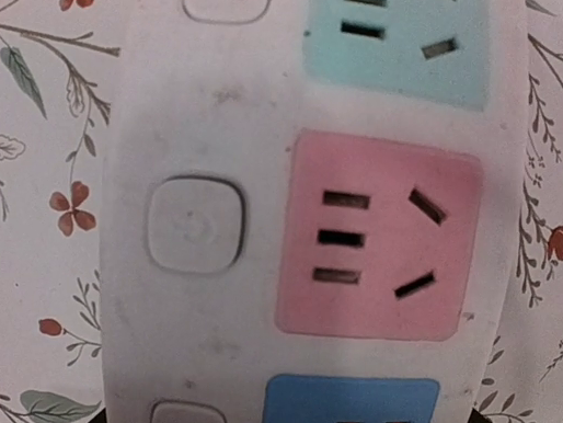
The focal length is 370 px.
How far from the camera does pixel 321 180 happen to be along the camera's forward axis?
5.9cm

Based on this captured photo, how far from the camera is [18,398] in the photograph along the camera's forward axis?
91 mm

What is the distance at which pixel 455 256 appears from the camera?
6.0cm

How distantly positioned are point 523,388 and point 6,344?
0.17 meters

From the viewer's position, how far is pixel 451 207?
0.06 m

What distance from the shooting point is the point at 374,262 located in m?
0.06

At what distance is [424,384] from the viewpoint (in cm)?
6.3

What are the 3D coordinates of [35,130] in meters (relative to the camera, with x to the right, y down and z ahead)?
(-0.067, -0.022, 0.085)

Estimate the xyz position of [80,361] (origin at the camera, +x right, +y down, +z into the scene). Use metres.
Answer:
(-0.058, 0.043, 0.091)

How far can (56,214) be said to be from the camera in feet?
0.29

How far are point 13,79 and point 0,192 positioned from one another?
33mm

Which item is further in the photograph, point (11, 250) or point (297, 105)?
point (11, 250)

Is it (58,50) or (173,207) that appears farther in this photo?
(58,50)

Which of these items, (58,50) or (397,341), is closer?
(397,341)

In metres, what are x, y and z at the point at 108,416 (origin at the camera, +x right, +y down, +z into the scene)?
(-0.035, 0.042, 0.063)

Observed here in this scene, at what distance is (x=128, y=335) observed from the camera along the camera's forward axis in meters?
0.06

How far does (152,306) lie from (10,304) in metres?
0.07

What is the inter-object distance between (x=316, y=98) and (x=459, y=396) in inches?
2.50

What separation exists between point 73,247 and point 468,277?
3.65 inches

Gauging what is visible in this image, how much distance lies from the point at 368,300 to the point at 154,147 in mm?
43

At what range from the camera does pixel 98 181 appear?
0.09m
